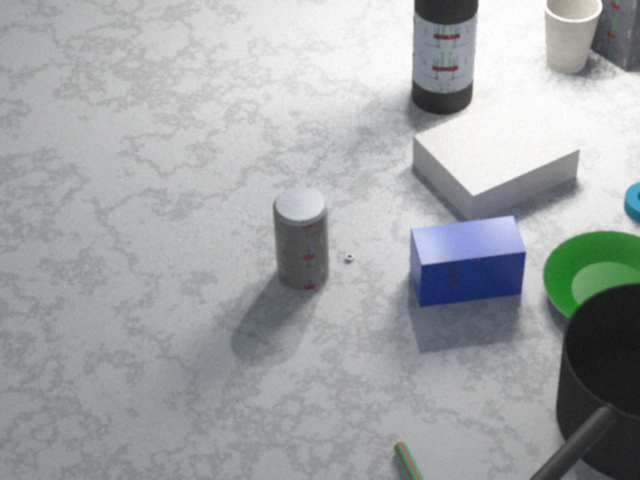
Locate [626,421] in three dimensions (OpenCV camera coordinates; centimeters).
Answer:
(31.8, 18.8, 144.7)

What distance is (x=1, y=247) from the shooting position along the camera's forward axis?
180.2 cm

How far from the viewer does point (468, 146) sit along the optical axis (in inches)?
72.61

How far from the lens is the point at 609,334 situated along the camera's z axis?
1.622m

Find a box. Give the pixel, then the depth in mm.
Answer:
(467, 261), 1663 mm

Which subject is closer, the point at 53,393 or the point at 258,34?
the point at 53,393

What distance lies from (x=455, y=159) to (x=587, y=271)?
0.230 meters

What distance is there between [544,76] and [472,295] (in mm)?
461

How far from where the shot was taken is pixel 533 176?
1819 millimetres

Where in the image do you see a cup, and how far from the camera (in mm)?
[569,32], 1964 mm

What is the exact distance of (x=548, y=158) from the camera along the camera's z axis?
1.824 meters

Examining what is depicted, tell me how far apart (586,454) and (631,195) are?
0.425 meters

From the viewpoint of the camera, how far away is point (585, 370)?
1628 millimetres

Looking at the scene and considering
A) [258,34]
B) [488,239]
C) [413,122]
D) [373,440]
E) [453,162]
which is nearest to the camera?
[373,440]

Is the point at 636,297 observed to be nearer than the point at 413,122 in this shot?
Yes

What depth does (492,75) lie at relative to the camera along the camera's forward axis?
6.655 ft

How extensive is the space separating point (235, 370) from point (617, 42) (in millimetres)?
777

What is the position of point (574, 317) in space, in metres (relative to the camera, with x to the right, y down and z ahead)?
(0.282, 0.086, 1.545)

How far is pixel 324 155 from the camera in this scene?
6.277 feet
